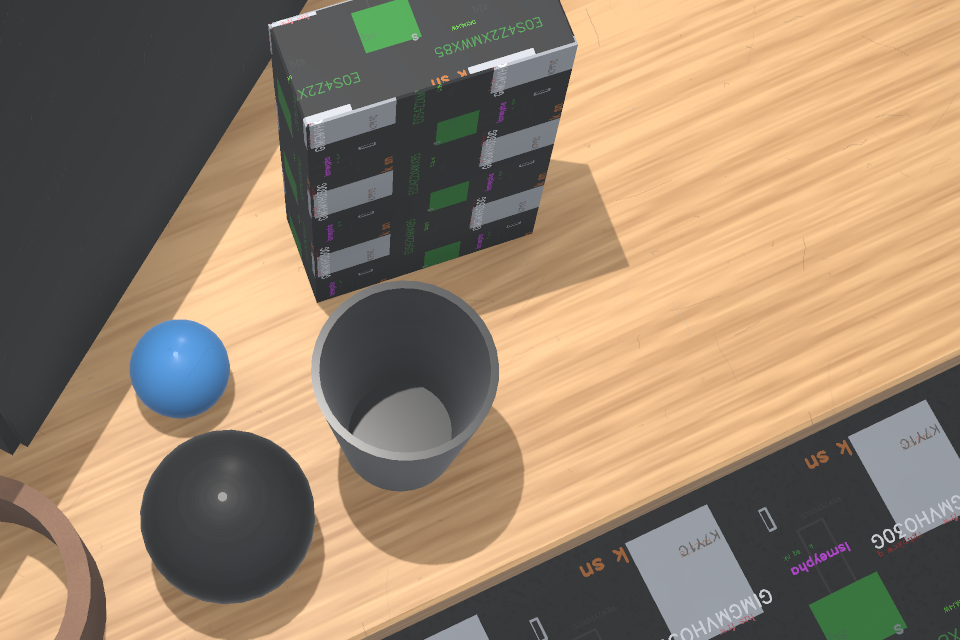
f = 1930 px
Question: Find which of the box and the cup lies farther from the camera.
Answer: The cup

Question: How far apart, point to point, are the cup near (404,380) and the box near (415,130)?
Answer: Roughly 6.0 in

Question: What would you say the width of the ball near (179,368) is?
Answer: Roughly 1.5 in

